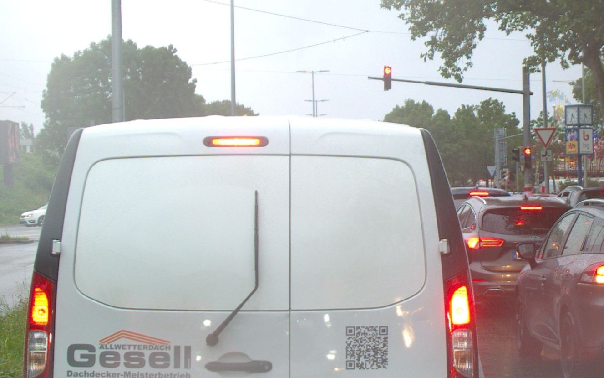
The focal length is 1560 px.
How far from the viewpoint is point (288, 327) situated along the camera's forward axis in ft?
17.9

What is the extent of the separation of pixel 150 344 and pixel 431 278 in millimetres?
1020

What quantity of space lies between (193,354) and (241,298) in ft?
0.85

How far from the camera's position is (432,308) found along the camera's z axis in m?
5.53

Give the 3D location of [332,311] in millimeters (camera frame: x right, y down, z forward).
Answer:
(106, 427, 5480)

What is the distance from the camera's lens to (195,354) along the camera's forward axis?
18.1ft

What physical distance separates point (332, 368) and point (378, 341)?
0.61 ft

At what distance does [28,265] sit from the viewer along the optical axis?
5.57 m

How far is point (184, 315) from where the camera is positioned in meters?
5.50

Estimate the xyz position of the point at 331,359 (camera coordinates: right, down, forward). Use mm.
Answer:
(103, 597, 5495)

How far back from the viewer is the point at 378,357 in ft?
18.0

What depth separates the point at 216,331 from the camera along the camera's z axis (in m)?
5.47

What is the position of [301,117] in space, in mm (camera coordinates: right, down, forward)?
(-4, -250, 5494)

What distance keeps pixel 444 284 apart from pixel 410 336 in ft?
0.72

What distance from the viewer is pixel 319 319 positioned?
18.1ft

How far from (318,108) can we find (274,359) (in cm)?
90

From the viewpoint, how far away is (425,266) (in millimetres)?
5498

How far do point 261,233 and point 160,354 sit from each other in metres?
0.55
